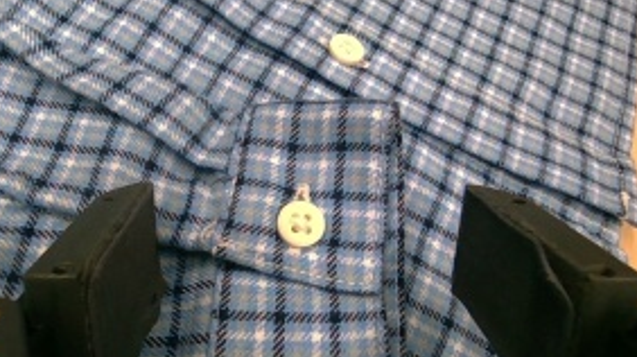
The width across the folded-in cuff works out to 3.3cm.
